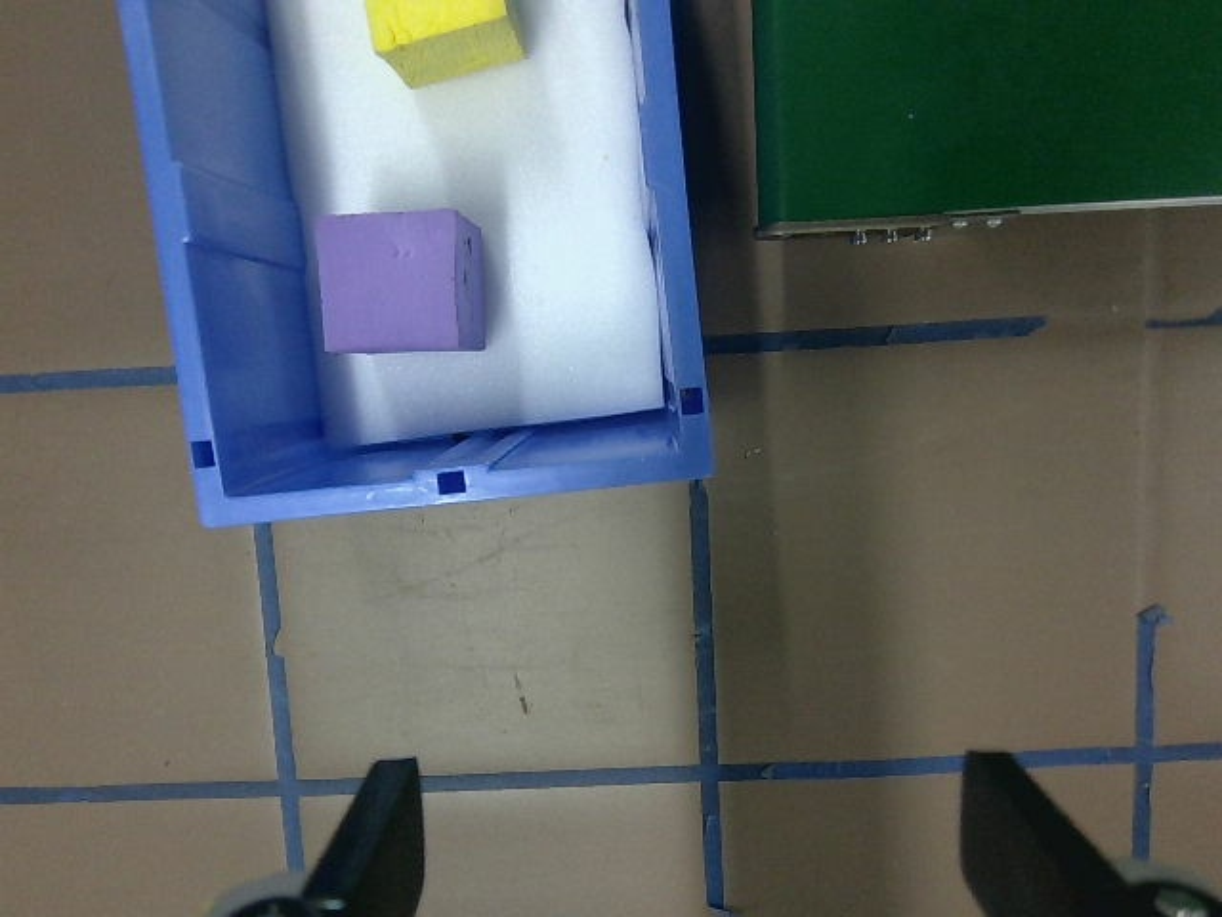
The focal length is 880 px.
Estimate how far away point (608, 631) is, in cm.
49.0
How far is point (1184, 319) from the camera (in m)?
0.455
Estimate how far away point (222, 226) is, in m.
0.362
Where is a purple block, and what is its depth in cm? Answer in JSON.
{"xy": [401, 276], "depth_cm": 37.9}
